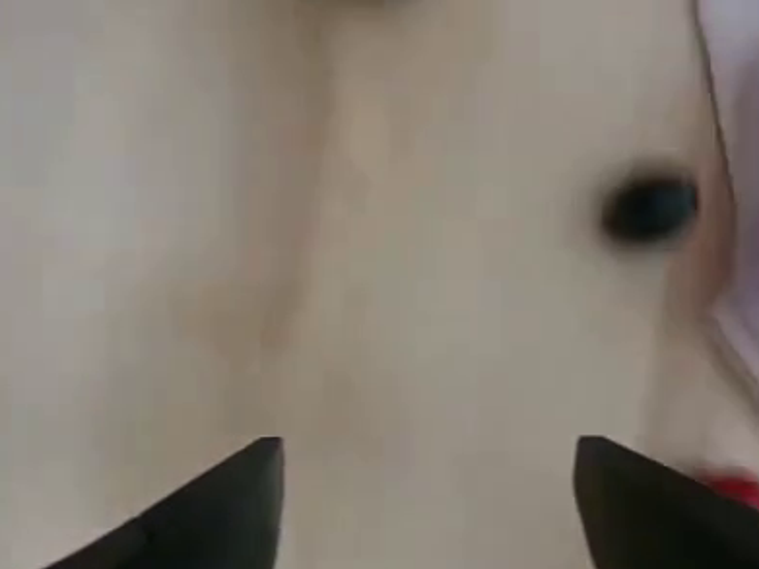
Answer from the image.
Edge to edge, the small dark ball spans 0.023 meters.
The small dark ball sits 0.164 meters from the camera.
